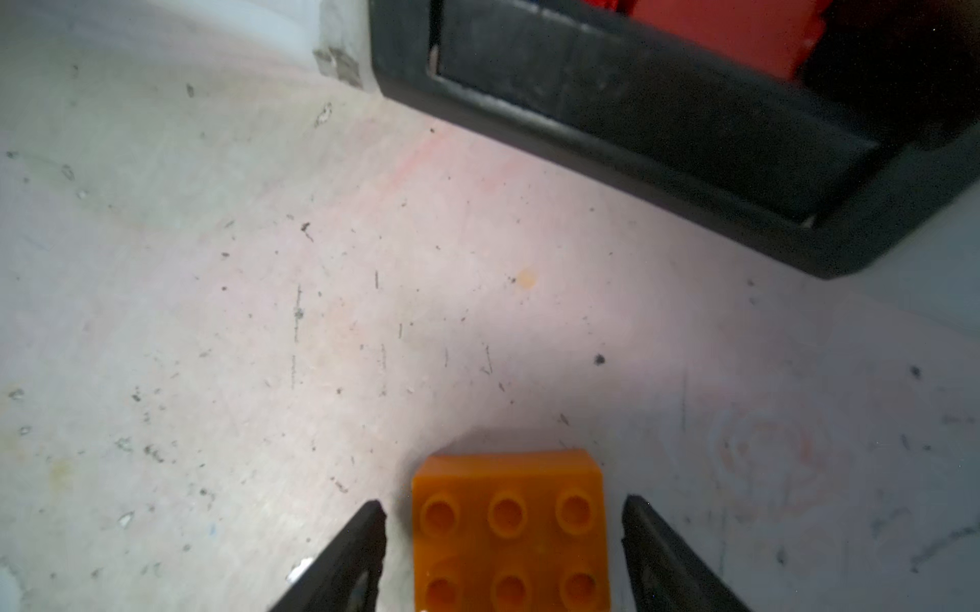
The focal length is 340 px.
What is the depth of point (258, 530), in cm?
10.6
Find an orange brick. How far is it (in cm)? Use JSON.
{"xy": [508, 515], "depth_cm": 8.5}
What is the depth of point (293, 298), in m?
0.11
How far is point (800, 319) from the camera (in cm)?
10.8
